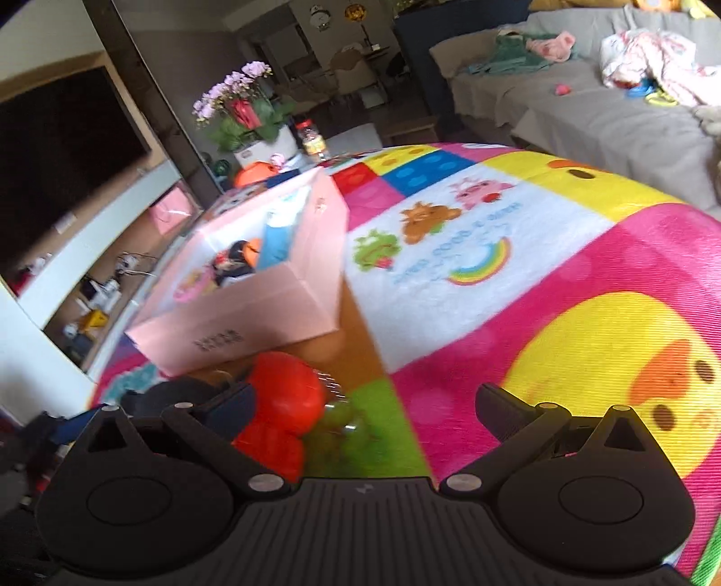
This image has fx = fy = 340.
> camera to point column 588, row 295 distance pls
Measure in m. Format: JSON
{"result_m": 0.17}
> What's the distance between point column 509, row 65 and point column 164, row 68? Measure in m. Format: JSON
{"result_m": 3.25}
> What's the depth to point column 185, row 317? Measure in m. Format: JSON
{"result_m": 0.24}
